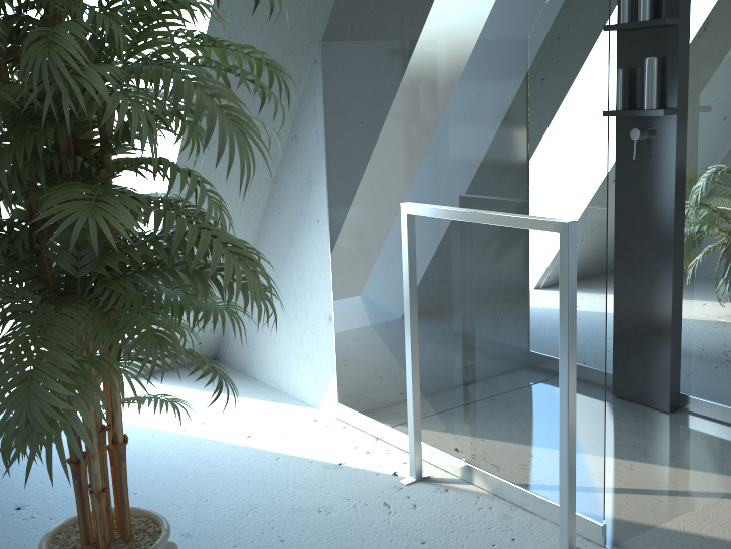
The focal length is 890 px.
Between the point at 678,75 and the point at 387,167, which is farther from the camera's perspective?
the point at 678,75

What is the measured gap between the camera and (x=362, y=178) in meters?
2.97

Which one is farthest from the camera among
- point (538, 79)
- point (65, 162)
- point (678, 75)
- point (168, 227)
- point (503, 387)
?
point (678, 75)

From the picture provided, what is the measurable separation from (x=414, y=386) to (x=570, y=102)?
968 mm

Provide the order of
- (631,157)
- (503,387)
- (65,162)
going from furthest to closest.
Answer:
(631,157)
(503,387)
(65,162)

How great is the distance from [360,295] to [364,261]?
13cm

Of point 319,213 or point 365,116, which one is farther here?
point 319,213

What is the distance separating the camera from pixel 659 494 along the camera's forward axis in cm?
264

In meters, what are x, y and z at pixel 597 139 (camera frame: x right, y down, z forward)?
(0.55, -0.32, 2.17)

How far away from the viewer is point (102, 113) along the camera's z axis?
5.65ft

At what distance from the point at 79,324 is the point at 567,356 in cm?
116

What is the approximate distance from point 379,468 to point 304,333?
74 cm

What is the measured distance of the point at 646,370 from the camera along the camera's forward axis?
3.33m

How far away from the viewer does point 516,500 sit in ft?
8.47

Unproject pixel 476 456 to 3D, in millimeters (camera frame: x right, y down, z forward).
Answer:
(333, 546, 2704)

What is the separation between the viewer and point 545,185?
2.32 metres

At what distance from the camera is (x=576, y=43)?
218 centimetres

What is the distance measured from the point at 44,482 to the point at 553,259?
1.75 m

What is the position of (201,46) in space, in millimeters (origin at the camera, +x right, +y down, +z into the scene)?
(-333, -460, 1780)

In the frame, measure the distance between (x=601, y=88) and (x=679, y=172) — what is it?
111 centimetres

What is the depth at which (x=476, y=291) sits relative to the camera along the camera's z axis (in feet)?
8.51

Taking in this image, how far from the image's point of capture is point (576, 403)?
2.35m

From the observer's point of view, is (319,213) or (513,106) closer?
(513,106)
